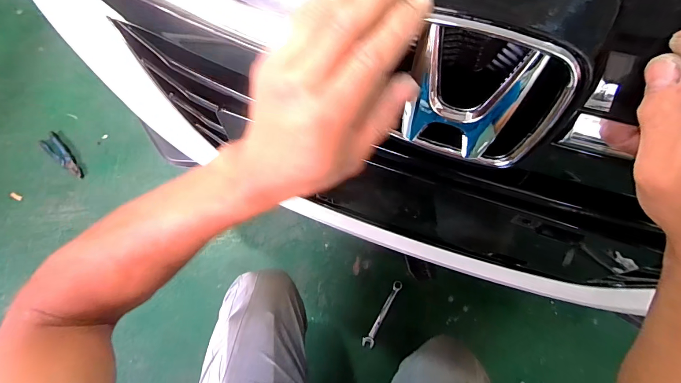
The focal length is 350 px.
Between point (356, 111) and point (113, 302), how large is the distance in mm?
251

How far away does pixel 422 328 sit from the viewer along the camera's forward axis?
870mm

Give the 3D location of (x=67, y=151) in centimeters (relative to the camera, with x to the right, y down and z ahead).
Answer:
(-83.3, -12.2, 107.8)

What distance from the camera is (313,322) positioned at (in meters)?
0.881

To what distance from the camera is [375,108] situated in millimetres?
206

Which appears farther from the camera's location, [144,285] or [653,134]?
[144,285]

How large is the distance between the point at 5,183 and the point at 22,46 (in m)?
0.560

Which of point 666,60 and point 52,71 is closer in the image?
point 666,60

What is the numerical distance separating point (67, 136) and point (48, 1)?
74.9 cm

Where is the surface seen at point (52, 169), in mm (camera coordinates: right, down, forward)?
(-860, -65, 1056)

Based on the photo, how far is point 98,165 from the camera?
1076 millimetres

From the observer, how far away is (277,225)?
0.996m

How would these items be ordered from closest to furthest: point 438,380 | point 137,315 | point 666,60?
point 666,60 < point 438,380 < point 137,315

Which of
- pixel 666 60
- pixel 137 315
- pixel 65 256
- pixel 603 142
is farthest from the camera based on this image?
pixel 137 315

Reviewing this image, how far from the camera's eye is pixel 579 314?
820 mm

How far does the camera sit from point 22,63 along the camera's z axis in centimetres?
122.5

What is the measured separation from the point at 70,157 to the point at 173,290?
1.798ft

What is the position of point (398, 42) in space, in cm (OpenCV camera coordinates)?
(3.1, -7.9, 18.8)

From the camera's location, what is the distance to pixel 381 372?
2.693ft

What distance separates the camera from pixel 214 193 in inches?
10.04

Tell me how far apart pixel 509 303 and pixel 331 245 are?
18.60 inches

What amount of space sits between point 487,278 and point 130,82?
1.954 ft

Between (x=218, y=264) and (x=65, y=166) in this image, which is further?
(x=65, y=166)
